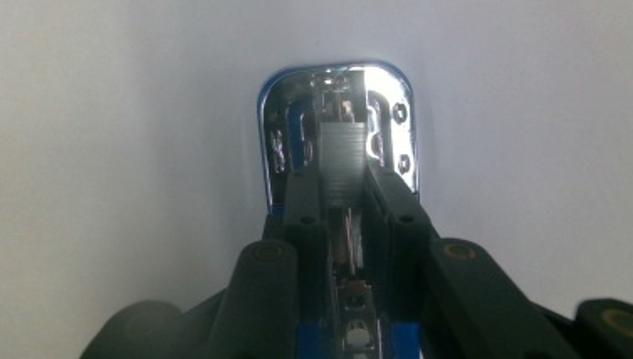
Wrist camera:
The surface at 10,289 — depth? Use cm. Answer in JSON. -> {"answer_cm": 15.2}
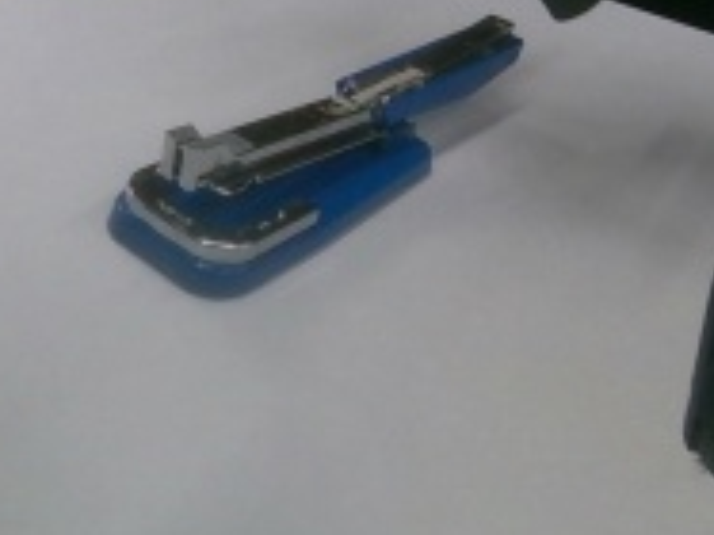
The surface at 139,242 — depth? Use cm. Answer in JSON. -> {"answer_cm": 25.8}
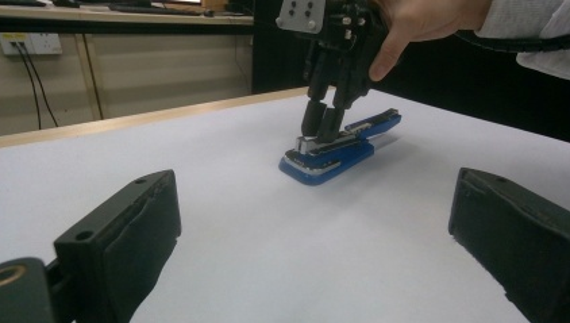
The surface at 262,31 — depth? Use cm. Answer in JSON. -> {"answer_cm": 147.0}
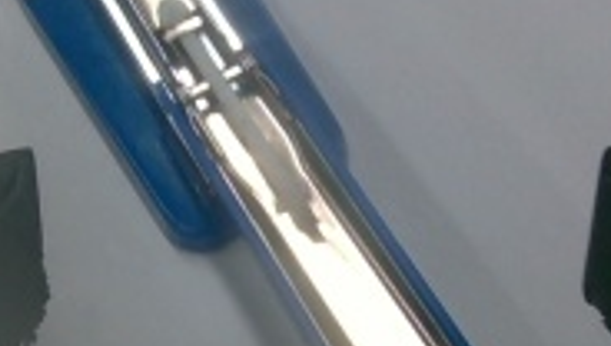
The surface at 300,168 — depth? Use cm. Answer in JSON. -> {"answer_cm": 14.6}
